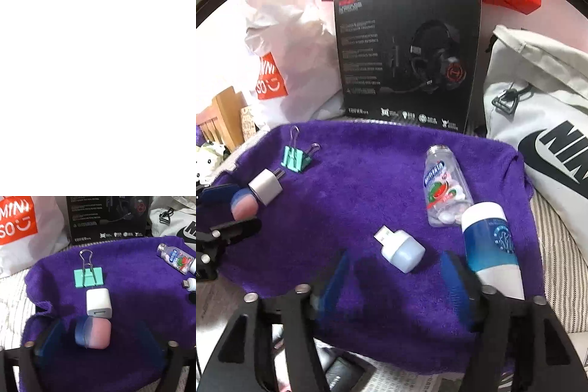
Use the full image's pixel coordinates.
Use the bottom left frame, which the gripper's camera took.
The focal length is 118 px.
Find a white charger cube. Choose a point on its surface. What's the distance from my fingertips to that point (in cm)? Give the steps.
Where the fingertips would meet: pixel (101, 319), depth ≈ 13.1 cm
White charger cube: pixel (98, 302), depth ≈ 12.7 cm
Forward = object depth - fingertip depth = 12.7 - 13.1 = -0.4 cm
Right of the fingertips ≈ -0.2 cm
Down from the fingertips ≈ -2.0 cm
Straight-line distance = √(forward² + right² + down²) = √((-0.4)² + (-0.2)² + (-2.0)²) = 2.0 cm
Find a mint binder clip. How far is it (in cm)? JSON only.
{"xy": [88, 277], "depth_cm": 17.3}
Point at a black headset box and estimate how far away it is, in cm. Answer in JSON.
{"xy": [107, 200], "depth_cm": 21.3}
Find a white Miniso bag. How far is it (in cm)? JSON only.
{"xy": [15, 217], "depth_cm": 12.5}
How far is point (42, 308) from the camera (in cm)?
11.5
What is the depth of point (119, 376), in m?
0.093
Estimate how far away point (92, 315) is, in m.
0.127
